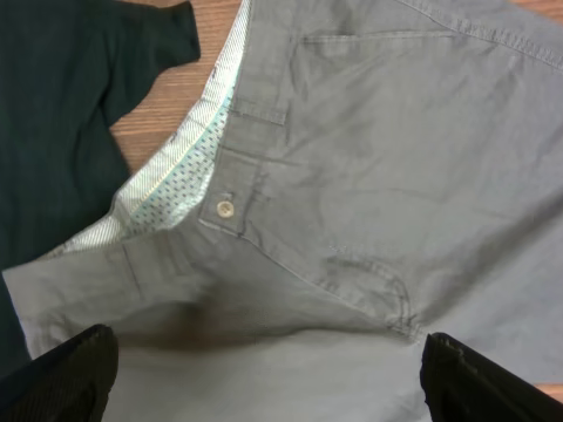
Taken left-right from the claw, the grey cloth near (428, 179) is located 14.3 cm right.
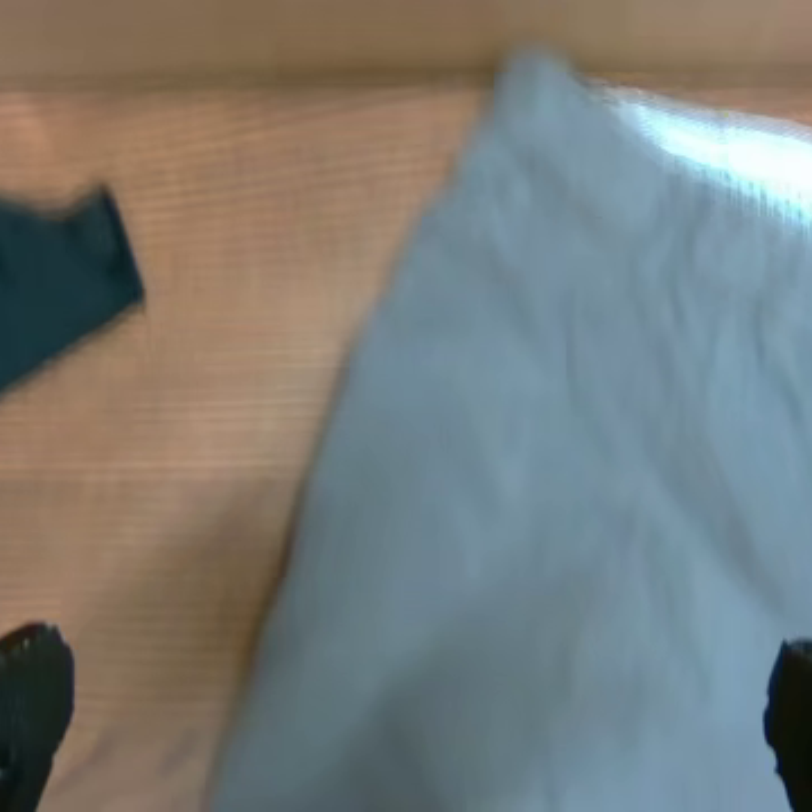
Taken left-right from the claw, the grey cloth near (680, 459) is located 9.7 cm right.
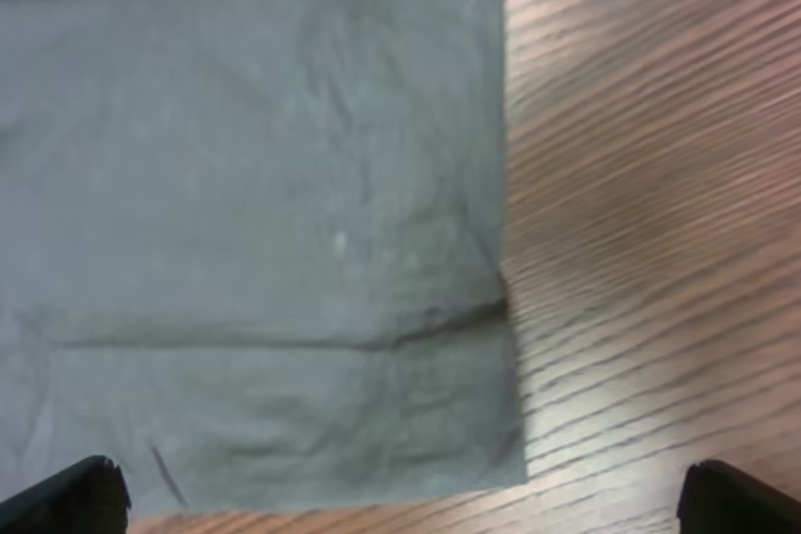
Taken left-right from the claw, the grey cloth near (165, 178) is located 10.7 cm left.
